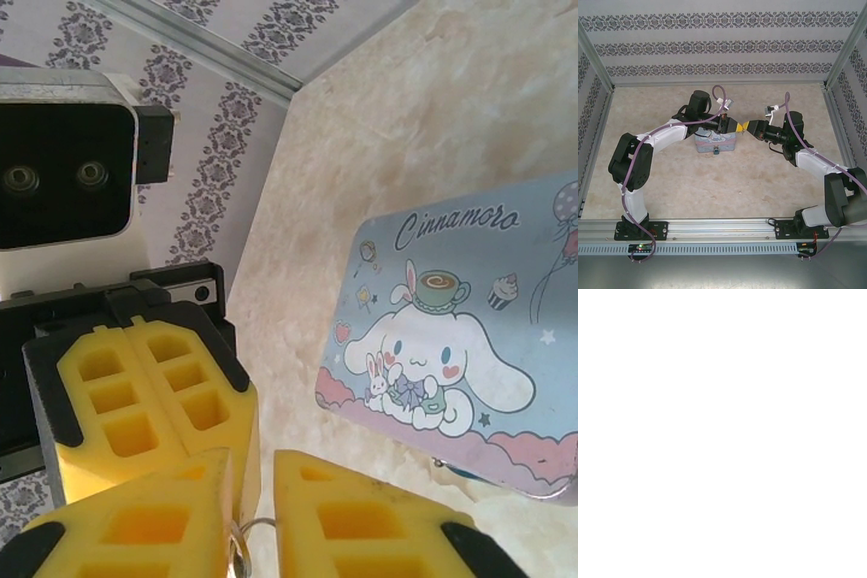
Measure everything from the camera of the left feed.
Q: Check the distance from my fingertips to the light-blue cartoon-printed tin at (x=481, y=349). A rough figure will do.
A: 0.15 m
